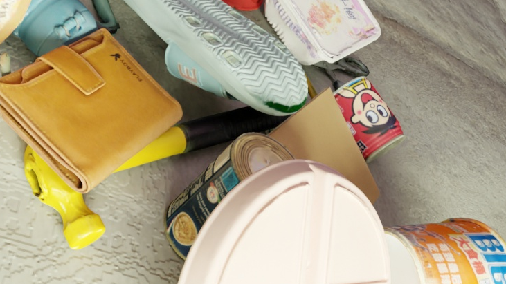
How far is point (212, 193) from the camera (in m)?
0.503
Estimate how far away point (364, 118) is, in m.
0.767
